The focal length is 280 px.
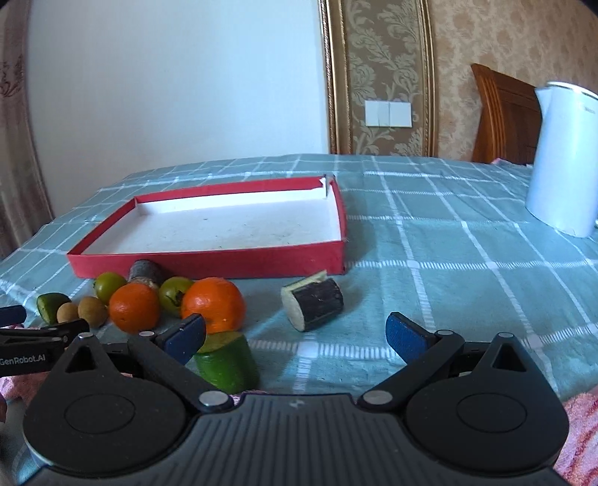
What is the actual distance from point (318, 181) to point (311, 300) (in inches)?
9.68

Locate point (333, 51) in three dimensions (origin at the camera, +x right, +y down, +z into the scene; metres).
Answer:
(0.113, -0.605, 0.696)

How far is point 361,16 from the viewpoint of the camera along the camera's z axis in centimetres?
64.3

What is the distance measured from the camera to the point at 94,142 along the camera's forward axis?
800mm

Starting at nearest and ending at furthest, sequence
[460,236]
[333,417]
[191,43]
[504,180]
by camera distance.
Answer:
[333,417] < [460,236] < [504,180] < [191,43]

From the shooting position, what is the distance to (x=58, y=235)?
1.287 ft

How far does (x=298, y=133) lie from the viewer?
0.90m

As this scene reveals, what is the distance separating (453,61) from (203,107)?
0.95 metres

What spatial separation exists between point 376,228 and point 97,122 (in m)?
1.05

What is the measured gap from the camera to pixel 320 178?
1.260ft

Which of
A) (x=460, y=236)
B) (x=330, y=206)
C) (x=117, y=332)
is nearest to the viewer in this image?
(x=117, y=332)

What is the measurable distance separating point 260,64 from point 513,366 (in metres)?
0.98

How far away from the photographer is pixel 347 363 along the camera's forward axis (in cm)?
16.2

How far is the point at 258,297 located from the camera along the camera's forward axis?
22.6cm

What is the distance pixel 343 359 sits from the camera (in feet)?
0.54

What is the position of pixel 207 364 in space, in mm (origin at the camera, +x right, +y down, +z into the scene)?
(-46, 60, 131)

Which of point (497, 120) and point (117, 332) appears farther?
point (497, 120)

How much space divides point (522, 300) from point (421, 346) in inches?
6.97

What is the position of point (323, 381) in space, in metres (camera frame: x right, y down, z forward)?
(0.016, 0.079, 0.153)

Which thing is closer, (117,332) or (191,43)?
(117,332)

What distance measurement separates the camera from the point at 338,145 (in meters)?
0.85

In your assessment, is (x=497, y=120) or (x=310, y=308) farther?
(x=497, y=120)

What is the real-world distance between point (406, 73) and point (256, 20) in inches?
21.05
